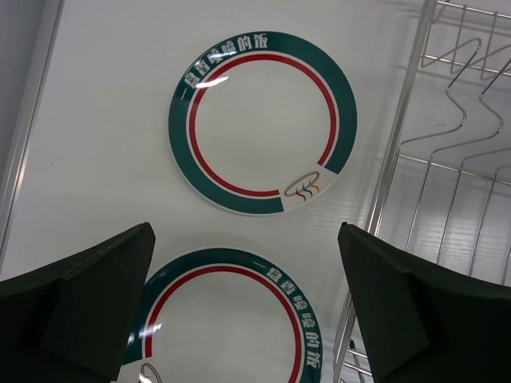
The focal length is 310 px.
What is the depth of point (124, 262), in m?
0.116
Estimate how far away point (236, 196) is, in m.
0.334
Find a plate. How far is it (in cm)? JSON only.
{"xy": [263, 112], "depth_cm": 34.5}
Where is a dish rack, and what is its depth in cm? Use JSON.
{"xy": [441, 207], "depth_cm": 31.7}
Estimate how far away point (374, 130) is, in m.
0.334
